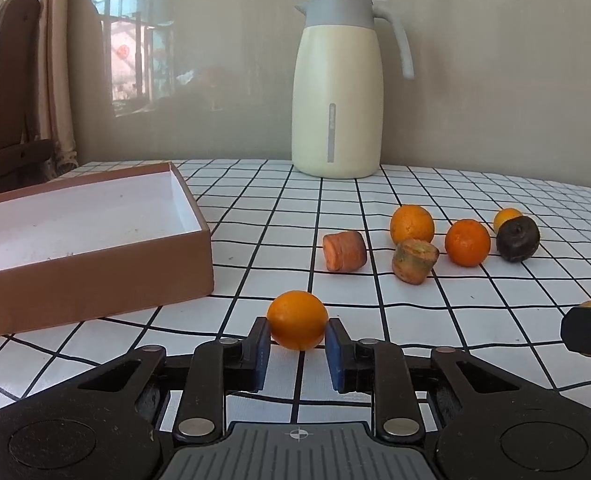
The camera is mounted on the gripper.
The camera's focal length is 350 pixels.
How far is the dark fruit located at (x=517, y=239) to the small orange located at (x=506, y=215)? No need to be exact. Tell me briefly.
Roughly 46 mm.
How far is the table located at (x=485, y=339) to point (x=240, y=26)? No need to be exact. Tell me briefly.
Roughly 588 mm.
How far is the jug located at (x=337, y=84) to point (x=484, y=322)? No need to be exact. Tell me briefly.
Roughly 347 mm.
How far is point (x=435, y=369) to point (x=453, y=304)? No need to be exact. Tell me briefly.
Roughly 148 mm.
